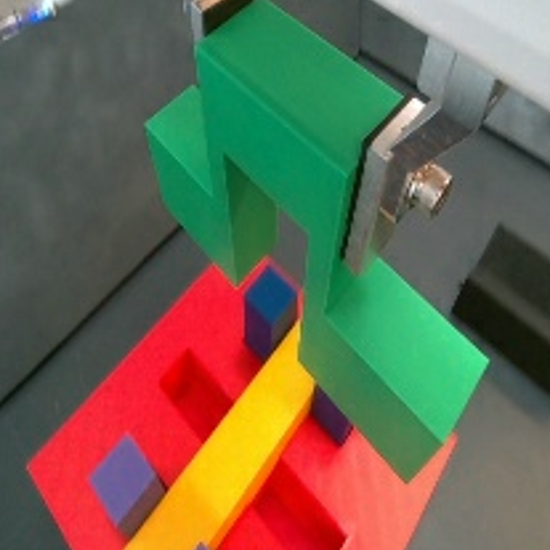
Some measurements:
Can you tell how far the surface at (78, 3) is from the camera? Report lengths in centimetres. 40
From where this photo was taken, how far away is the red board @ (96, 426)? Report lengths in centimetres. 32
which is nearer, the surface at (57, 423) or the surface at (367, 423) surface at (367, 423)
